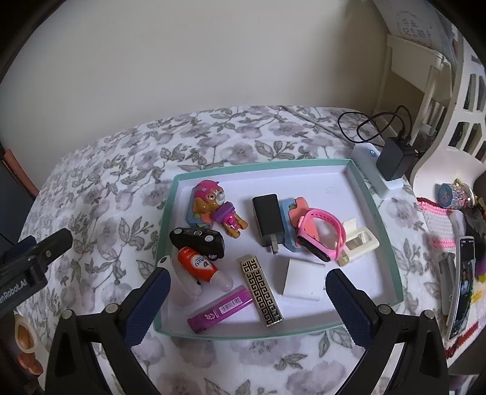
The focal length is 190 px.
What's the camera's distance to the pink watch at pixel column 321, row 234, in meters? 0.233m
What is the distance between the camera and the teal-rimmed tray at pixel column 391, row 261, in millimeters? 177mm
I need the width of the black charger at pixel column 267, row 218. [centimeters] 2.7cm
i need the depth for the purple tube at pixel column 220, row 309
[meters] 0.185m
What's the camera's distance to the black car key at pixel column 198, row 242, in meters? 0.217m
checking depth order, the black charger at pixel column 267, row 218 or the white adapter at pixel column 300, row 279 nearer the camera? the white adapter
